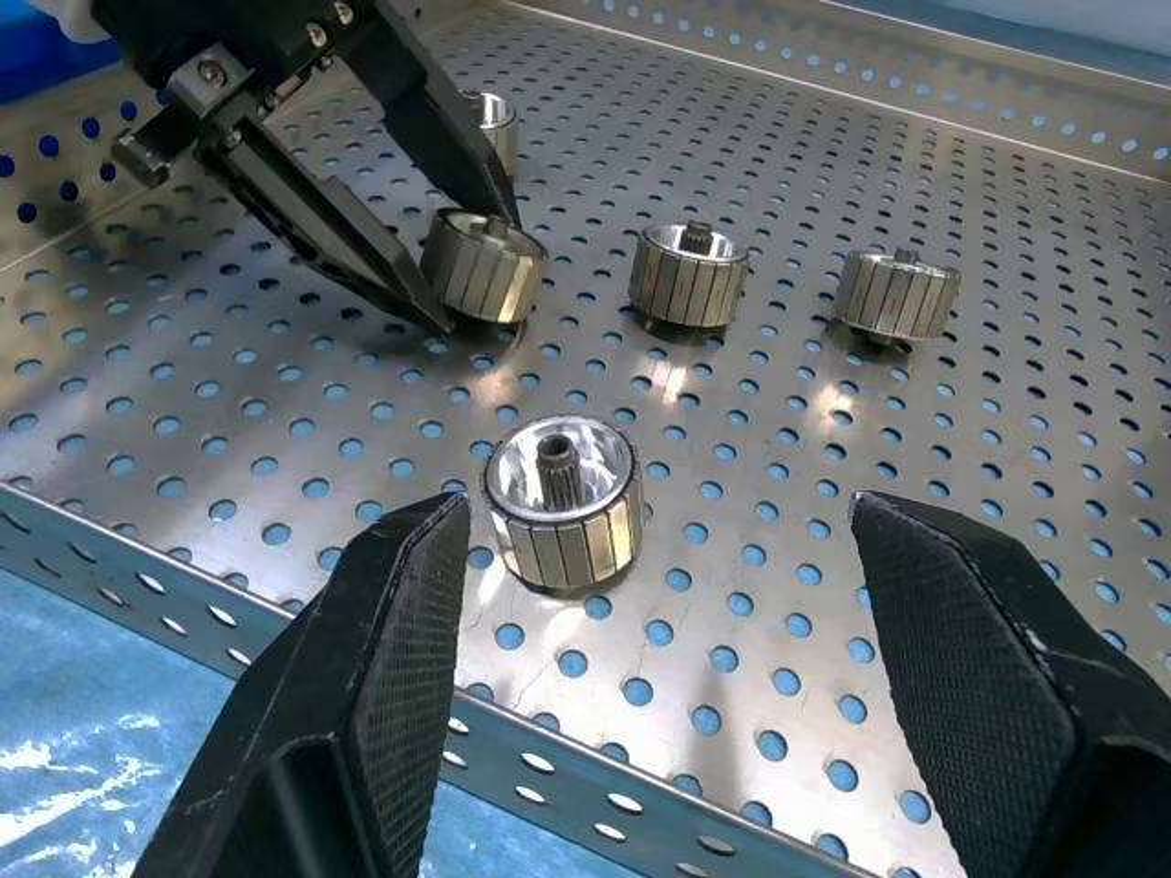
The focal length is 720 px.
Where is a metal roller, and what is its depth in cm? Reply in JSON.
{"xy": [562, 483], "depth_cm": 15.9}
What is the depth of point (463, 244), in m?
0.21
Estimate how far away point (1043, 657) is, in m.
0.06
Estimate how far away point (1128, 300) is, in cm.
28.9
